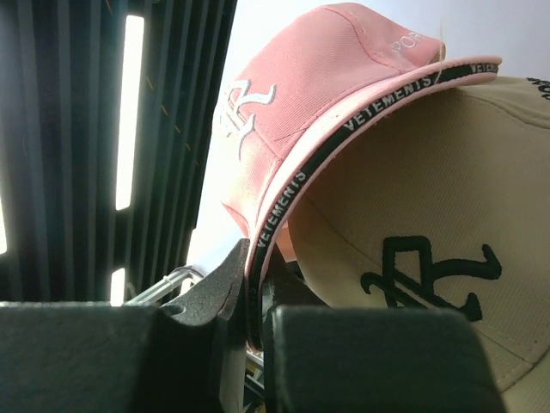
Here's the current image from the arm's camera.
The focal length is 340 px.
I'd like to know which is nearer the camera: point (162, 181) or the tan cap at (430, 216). the tan cap at (430, 216)
